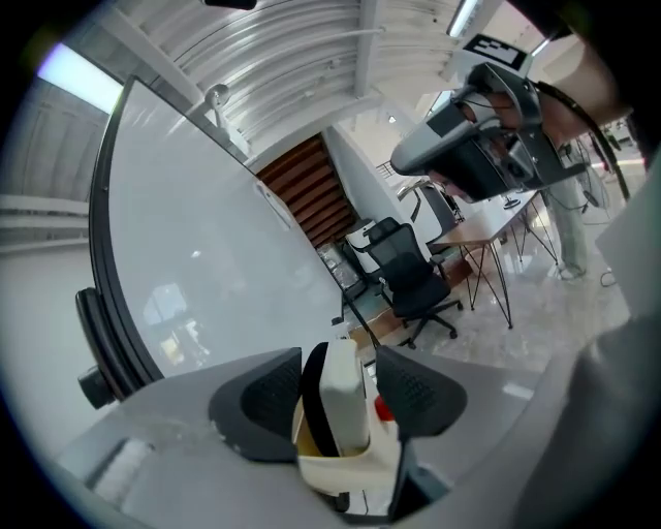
Taking depth into account, what's the distance between the point at 244,159 and the point at 241,312?
Options: 211 cm | 377 cm
=> 211 cm
How far off is the point at 235,299 from the point at 384,323?
Options: 324 cm | 88 cm | 136 cm | 210 cm
=> 210 cm
Work out how far the point at 241,312 is from the camera's viewpoint.
Options: 11 cm | 19 cm
=> 19 cm
